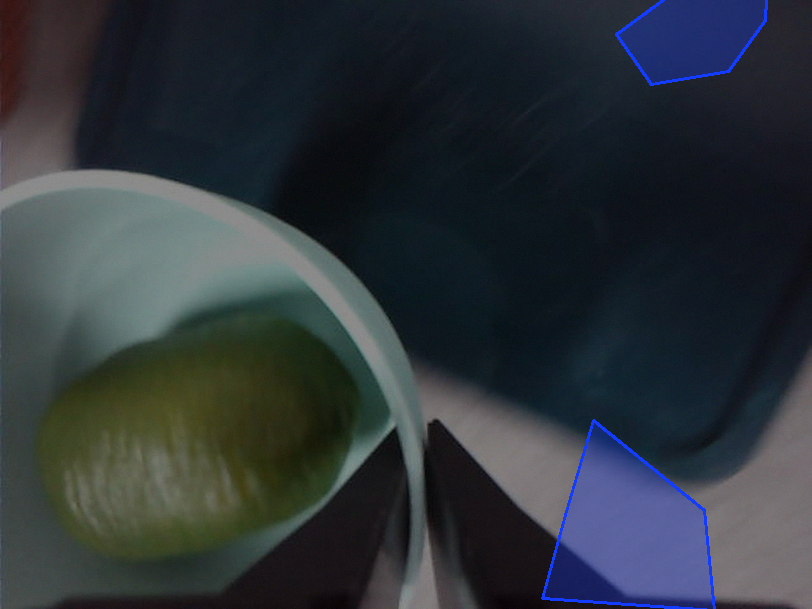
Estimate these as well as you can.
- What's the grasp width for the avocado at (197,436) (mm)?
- Roughly 46 mm.
